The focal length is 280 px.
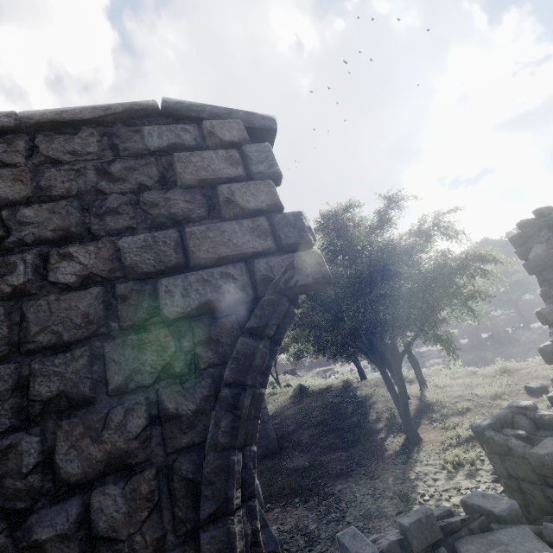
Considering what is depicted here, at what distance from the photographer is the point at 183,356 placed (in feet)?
6.26

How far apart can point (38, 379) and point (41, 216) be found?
1.27 metres

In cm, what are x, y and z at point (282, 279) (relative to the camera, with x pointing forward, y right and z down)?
(220, 5, 2)

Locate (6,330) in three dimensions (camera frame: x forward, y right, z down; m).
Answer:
(1.81, -1.76, 0.35)

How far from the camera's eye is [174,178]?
2557 millimetres

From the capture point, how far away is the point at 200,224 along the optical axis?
94.0 inches

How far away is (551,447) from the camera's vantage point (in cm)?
475

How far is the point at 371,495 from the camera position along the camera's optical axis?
8320 mm

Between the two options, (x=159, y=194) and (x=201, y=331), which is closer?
(x=201, y=331)

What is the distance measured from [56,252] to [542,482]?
778cm

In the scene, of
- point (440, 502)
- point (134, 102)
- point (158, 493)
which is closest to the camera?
point (158, 493)

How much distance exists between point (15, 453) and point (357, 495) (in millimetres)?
9850

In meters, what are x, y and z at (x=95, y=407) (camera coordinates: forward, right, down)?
(1.70, -1.11, 0.81)

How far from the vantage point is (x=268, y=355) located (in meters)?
2.08

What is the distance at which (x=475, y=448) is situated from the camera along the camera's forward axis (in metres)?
9.17

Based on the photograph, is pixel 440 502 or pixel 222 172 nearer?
pixel 222 172

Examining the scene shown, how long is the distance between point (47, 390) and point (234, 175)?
216cm

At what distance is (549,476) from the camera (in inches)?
182

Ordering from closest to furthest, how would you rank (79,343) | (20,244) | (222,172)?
(79,343) < (20,244) < (222,172)

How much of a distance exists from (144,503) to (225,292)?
132 centimetres

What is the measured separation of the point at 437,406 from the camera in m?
12.8

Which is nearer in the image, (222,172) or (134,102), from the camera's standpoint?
(222,172)

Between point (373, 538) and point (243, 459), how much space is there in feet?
14.5
